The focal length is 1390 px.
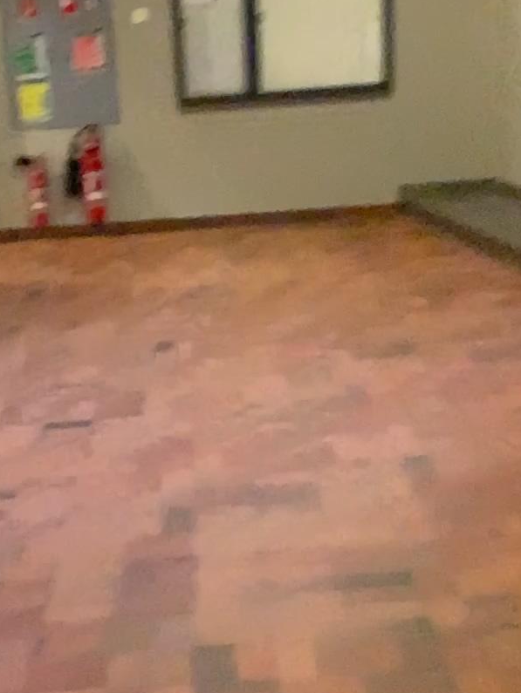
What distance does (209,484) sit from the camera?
4605 mm

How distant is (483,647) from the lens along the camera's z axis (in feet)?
11.0

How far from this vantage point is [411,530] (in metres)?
4.12

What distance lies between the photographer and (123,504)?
4453mm

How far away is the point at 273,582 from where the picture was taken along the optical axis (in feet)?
12.4
